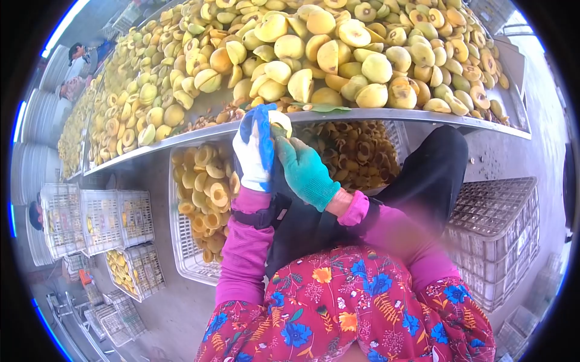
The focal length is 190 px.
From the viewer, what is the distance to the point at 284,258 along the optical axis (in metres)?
0.410

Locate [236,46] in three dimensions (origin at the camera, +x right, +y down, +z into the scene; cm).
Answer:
(-13.7, -32.4, 33.1)

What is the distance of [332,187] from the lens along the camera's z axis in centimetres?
25.7

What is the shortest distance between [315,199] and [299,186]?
0.091 ft

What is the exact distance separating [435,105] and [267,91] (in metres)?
0.356

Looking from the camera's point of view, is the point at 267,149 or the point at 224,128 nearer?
the point at 267,149

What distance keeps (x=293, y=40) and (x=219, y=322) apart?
0.520 m

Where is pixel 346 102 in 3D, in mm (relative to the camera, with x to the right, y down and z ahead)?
(115, -182, 374)

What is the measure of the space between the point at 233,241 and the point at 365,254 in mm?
213

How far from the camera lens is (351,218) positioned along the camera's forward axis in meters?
0.249

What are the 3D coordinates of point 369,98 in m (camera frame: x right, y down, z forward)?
(0.138, -0.161, 0.301)

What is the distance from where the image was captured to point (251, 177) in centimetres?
27.1

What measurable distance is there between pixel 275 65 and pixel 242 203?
27.4cm

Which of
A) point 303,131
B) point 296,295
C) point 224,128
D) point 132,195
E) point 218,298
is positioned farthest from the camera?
point 132,195

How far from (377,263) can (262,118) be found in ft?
0.877

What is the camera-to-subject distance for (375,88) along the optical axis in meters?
0.290

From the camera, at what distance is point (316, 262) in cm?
27.3

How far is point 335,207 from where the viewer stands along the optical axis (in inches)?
10.07

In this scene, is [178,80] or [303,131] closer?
[178,80]

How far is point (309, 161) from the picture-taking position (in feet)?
0.842

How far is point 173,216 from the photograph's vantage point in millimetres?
594

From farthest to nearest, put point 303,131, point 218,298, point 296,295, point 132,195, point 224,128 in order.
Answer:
point 132,195 > point 303,131 > point 224,128 > point 218,298 > point 296,295
